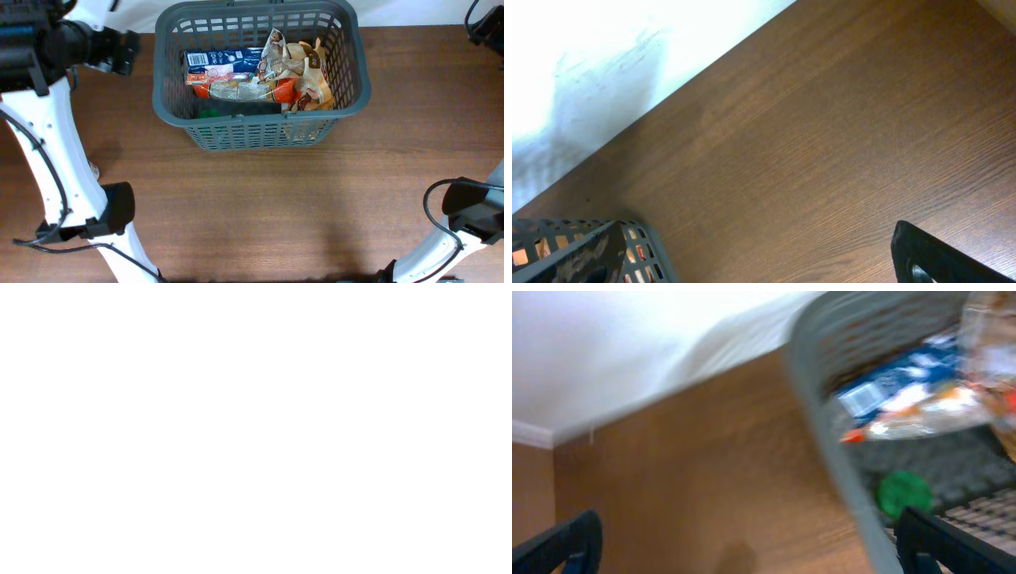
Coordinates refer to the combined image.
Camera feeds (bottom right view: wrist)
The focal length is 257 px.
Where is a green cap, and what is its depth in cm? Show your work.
Pixel: (903, 491)
Endpoints: (878, 500), (930, 488)
Size in pixels = √((930 - 878)² + (500 - 488)²) = 53 px
True size ≈ 8.4 cm
Distance from the camera = focal length × true size / size in pixels = 257 × 8.4 / 53 = 40.7 cm
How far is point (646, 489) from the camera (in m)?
0.541
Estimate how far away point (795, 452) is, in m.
0.500
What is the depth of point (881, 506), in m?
0.419
